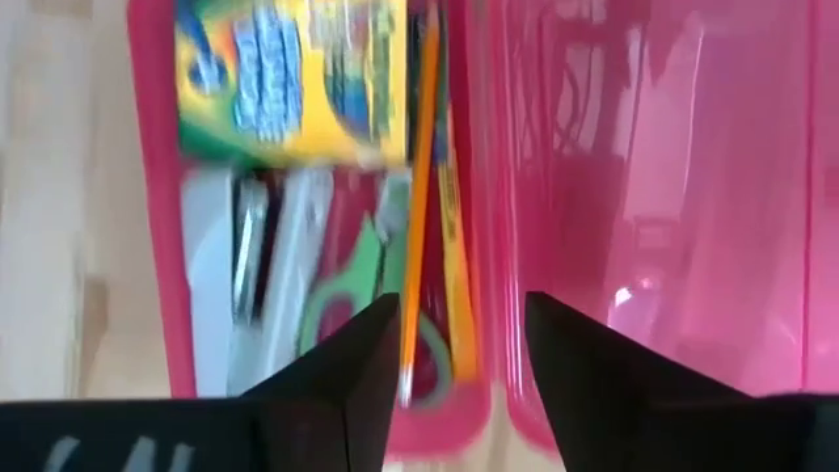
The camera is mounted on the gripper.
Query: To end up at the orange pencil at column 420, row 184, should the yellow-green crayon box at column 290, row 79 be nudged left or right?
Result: right
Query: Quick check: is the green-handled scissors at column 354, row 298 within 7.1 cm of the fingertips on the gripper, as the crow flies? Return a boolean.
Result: false
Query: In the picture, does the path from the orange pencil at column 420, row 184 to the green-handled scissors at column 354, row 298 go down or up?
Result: down
